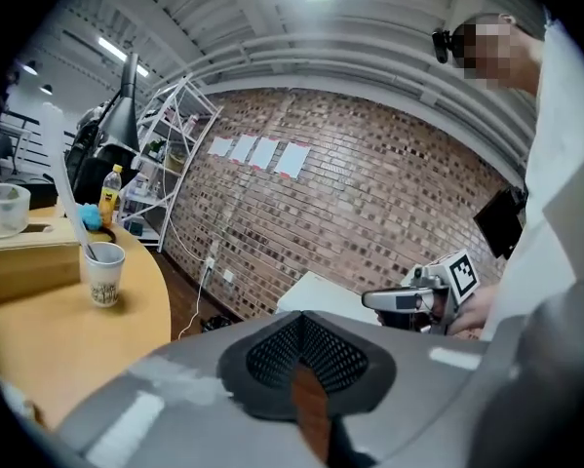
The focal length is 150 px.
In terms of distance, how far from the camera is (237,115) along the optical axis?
4.557ft

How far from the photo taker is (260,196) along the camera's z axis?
3.941 ft

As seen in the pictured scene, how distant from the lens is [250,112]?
1.34m

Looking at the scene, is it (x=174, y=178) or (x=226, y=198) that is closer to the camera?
(x=226, y=198)

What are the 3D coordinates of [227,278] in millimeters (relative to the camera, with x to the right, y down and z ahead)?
(-576, 395, 1233)

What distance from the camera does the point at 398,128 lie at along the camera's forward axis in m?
0.92

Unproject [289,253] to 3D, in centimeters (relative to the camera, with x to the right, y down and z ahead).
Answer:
(-2.2, 15.0, 109.5)

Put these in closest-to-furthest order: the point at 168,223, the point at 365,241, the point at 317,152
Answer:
the point at 365,241, the point at 317,152, the point at 168,223

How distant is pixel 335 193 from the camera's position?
3.387ft

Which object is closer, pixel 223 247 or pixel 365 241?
pixel 365 241

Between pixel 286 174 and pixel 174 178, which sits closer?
pixel 286 174

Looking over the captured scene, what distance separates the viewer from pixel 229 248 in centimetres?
124.8

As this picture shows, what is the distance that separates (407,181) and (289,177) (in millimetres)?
906

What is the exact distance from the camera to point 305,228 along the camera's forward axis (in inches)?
42.31

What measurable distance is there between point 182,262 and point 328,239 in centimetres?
155.1

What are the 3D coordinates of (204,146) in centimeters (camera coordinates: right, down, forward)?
(-105.2, -104.7, 148.4)

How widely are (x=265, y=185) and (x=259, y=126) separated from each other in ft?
2.26

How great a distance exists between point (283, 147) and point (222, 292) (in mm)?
1402

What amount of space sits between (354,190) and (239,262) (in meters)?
1.08

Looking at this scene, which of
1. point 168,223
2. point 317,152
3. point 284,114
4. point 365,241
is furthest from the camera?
point 168,223

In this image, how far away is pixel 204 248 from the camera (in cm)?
133.7

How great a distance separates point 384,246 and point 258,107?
181.6 cm

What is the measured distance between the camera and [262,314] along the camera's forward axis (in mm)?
1116
